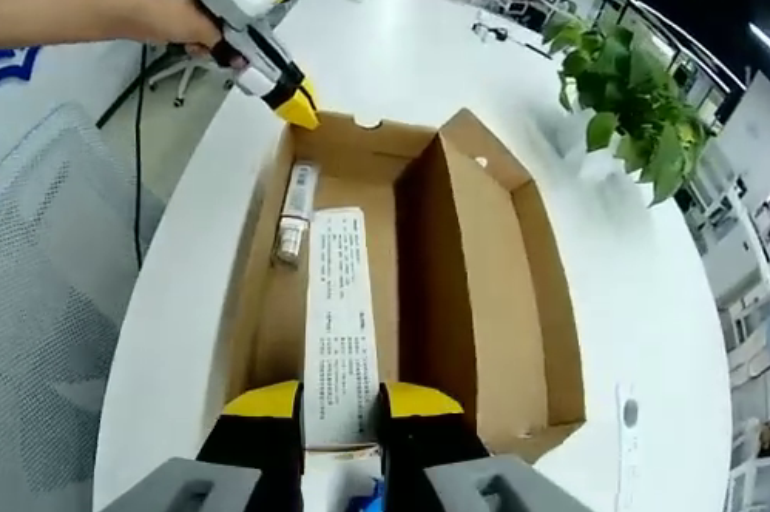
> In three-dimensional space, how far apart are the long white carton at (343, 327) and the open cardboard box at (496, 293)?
Roughly 0.179 m.
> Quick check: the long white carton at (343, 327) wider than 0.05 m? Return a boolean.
false
